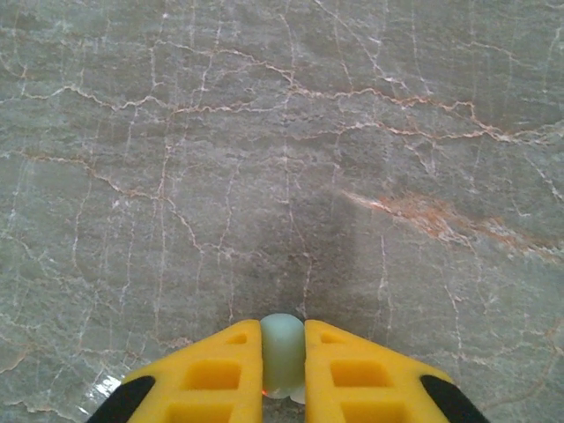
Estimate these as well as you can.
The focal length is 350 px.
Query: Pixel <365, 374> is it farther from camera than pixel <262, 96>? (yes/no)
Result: No.
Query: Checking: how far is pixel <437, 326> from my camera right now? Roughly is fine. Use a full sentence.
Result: Pixel <437, 326> lies at roughly 10 cm from the camera.
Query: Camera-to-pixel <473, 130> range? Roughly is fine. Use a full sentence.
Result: Pixel <473, 130> appears at a camera distance of 10 cm.
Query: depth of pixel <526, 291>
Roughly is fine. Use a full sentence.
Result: From the look of it, pixel <526, 291> is 10 cm from the camera.
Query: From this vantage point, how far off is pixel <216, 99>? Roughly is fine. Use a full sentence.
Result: From the lens, pixel <216, 99> is about 11 cm away.
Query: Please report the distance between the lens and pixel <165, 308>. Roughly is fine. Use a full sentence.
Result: Looking through the camera, pixel <165, 308> is about 10 cm away.
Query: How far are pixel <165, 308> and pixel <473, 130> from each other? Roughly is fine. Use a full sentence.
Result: The distance from pixel <165, 308> to pixel <473, 130> is 11 cm.
